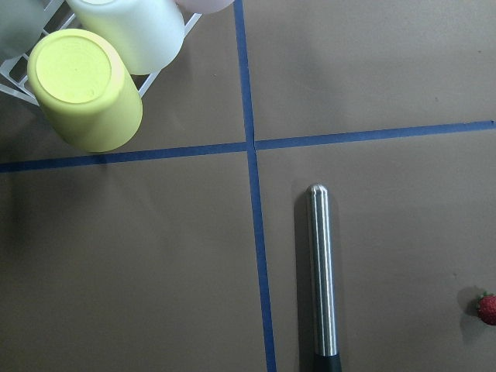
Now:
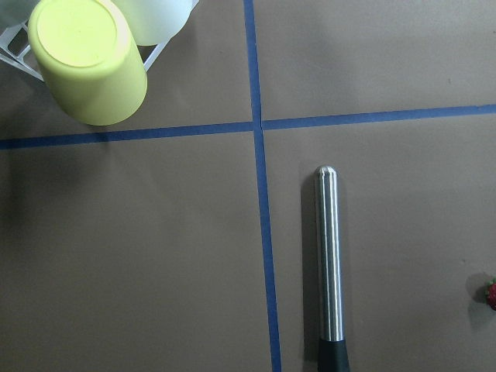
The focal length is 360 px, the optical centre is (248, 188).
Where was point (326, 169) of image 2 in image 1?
[318, 187]
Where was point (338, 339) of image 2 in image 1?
[332, 354]
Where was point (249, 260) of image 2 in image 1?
[245, 276]
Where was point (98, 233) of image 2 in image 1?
[97, 252]
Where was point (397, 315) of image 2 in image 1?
[390, 328]
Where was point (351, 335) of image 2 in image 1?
[345, 349]
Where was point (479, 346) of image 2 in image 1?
[471, 359]
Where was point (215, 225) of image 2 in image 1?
[211, 243]
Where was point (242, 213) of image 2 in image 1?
[237, 231]
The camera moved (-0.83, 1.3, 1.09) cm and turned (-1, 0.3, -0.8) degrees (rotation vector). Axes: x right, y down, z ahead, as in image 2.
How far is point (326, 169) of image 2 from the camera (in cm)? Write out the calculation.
In image 1: (318, 187)
Lens distortion: small
Without the rotation = (318, 187) rotated by (1, -0.3, 0.8) degrees = (316, 182)
Shift in y = 182 - 169 = 13 px
Pixels from centre = 182 - 188 = -6 px
Depth = (focal length * move down - pixels from centre * move ahead) / shift = (360 * 1.3 - (-6) * 1.09) / 13 = (468 - (-6.54)) / 13 = 474.54 / 13 = 36.5 cm
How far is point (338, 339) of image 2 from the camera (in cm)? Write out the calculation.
In image 1: (332, 354)
Lens distortion: small
Without the rotation = (332, 354) rotated by (1, -0.3, 0.8) degrees = (327, 347)
Shift in x = 327 - 338 = -11 px
Pixels from centre = 327 - 248 = 79 px
Depth = (focal length * move right - pixels from centre * move ahead) / shift = (360 * (-0.83) - 79 * 1.09) / (-11) = (-298.8 - 86.11) / (-11) = -384.91 / (-11) = 35.0 cm
